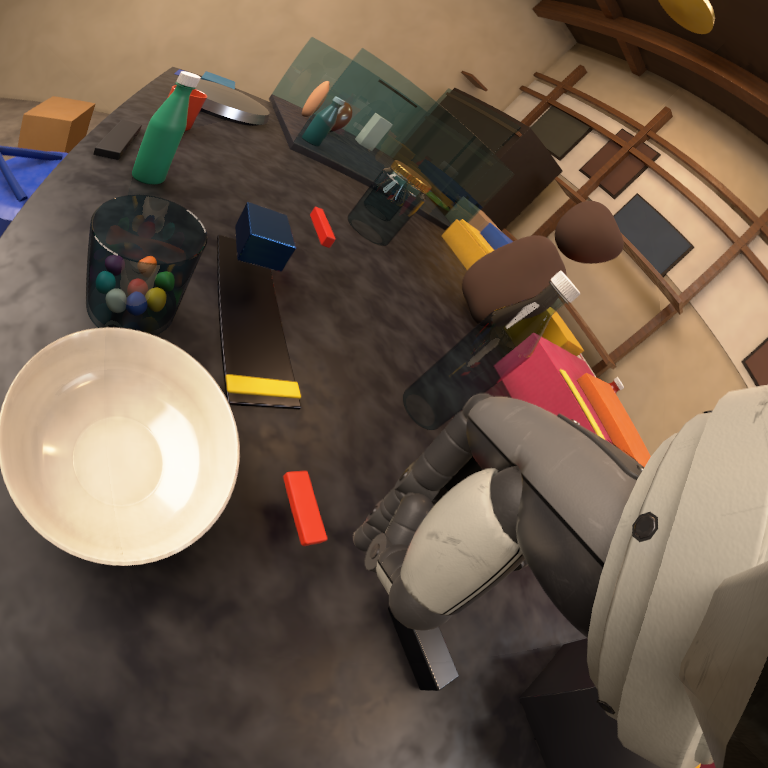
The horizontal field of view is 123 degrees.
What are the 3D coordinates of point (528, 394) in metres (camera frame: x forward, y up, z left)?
(0.698, -0.022, -0.299)

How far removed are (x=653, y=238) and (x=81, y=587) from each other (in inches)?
119.20

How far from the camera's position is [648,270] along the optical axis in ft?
5.62

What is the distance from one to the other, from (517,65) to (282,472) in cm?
424.8

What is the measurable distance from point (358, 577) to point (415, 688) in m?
0.12

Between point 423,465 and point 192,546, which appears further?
point 192,546

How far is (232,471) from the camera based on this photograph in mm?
216

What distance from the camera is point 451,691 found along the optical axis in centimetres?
24.8

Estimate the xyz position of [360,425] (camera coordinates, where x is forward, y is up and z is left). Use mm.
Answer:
(400, -47, 27)

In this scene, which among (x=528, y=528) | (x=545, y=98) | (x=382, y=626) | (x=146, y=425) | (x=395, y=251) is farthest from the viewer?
(x=545, y=98)

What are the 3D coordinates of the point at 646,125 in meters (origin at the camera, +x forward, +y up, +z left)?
(1.784, 2.100, -2.132)

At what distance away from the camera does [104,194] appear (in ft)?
1.10

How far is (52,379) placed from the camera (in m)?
0.18

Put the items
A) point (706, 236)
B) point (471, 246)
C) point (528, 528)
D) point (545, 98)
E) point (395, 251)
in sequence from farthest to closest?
point (545, 98)
point (706, 236)
point (471, 246)
point (395, 251)
point (528, 528)

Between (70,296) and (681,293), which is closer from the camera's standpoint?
(70,296)

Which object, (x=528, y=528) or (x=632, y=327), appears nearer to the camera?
(x=528, y=528)

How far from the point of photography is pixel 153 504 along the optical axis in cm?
20.4

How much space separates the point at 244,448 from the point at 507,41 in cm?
413.4

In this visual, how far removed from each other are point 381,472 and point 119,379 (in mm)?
273

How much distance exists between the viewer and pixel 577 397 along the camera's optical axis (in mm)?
618

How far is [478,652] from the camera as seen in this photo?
0.966 ft

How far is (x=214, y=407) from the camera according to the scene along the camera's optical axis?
0.807ft

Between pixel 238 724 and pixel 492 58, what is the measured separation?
4.25m
